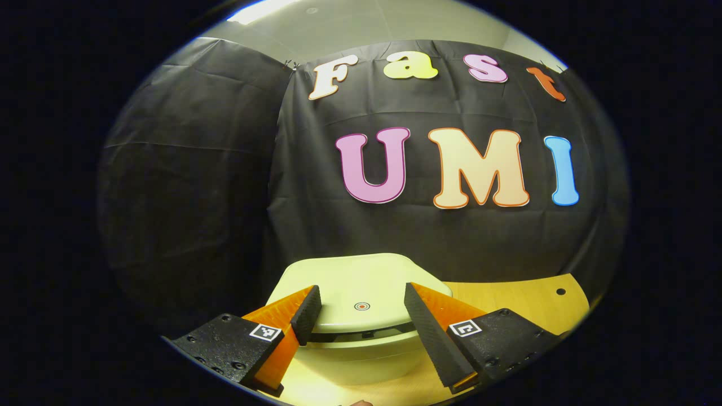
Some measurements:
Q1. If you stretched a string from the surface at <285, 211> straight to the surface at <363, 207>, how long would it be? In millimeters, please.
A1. around 384 millimeters

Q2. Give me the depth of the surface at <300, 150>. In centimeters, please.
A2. around 73.9 centimeters

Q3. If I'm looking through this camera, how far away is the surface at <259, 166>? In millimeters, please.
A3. around 684 millimeters

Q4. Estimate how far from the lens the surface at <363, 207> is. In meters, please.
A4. around 0.664 meters

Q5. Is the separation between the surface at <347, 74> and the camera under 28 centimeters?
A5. no

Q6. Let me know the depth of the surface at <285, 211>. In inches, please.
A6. around 31.2 inches

